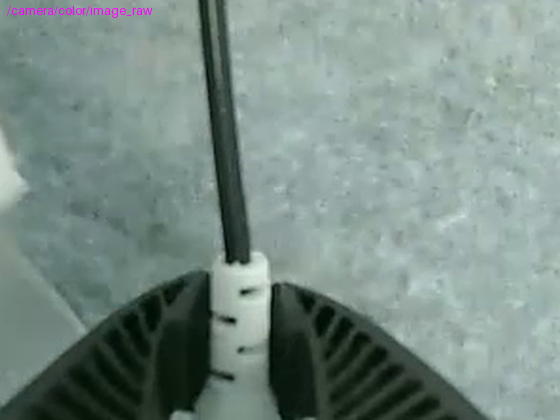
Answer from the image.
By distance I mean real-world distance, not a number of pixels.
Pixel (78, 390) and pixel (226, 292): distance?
I get 2.8 cm.
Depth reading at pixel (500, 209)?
25.4 cm from the camera.
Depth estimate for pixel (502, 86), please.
Its depth is about 26.9 cm.
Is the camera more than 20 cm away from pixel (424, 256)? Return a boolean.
True
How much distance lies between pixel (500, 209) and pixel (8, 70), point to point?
Straight line: 16.6 cm.
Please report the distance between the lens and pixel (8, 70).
28.6 cm.
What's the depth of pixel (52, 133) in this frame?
Around 27.6 cm.
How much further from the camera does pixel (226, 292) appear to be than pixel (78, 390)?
2.2 cm.
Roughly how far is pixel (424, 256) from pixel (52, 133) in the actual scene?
~12.4 cm
